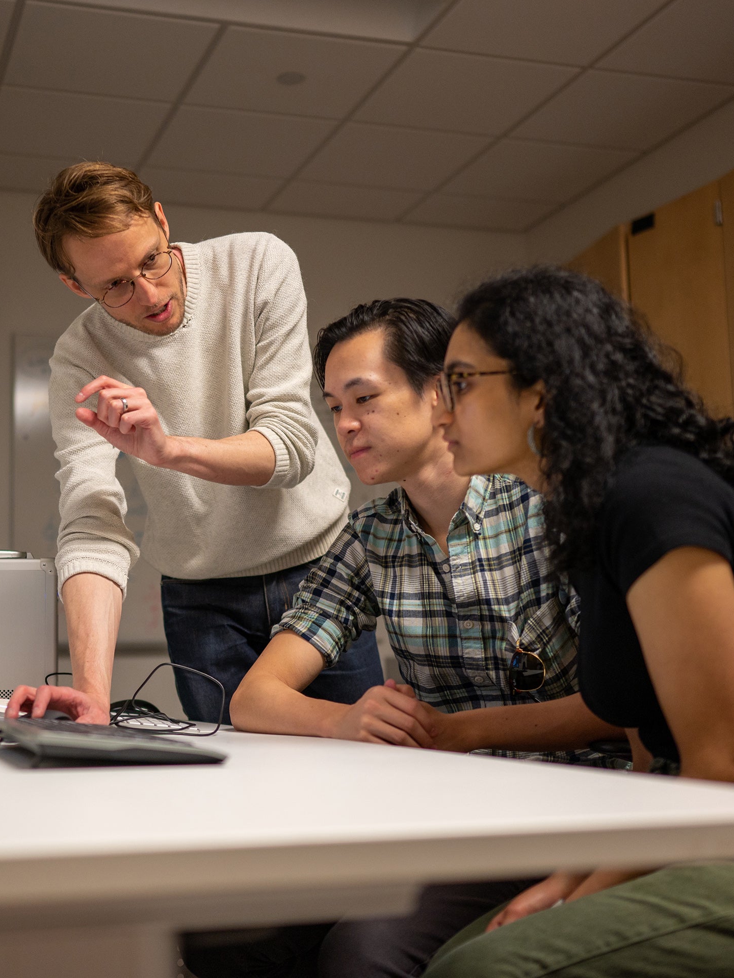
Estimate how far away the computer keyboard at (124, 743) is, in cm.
88.3
